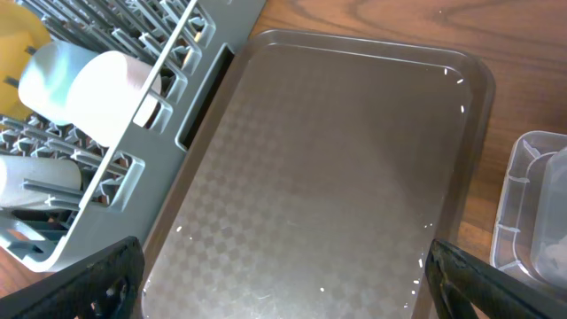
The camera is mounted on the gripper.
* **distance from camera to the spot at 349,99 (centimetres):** 33.0
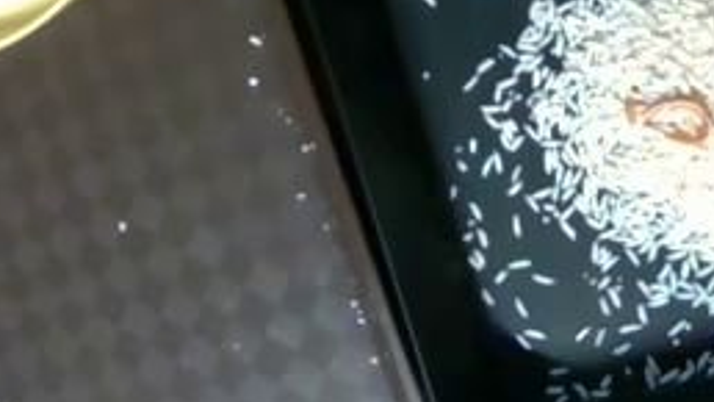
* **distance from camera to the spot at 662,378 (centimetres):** 26.5
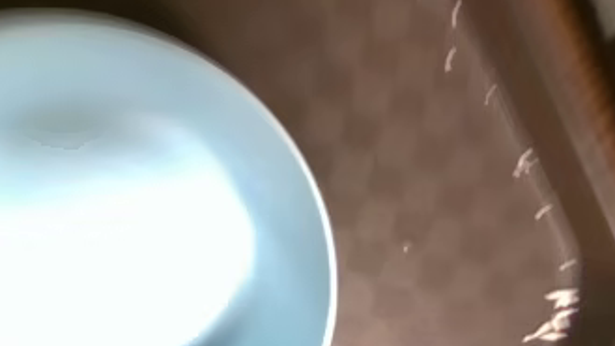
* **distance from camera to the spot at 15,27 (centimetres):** 16.2
